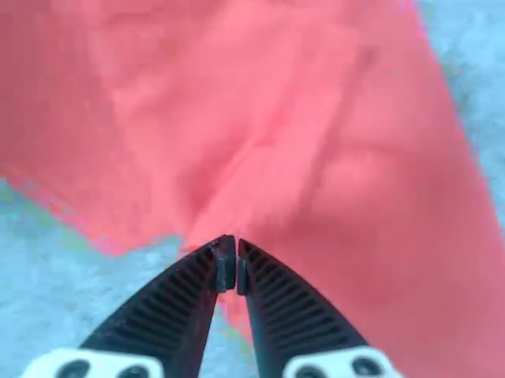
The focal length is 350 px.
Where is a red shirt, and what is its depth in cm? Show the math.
Position in the image: (316, 118)
Edges: (20, 188), (485, 188)
Span in the image = 485 - 20 = 465 px
Real span ≈ 22.4 cm
Distance from the camera = focal length × real span / span in the image = 350 × 22.4 / 465 = 16.9 cm
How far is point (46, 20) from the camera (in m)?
0.140
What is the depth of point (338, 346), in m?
0.081
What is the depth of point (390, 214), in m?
0.173
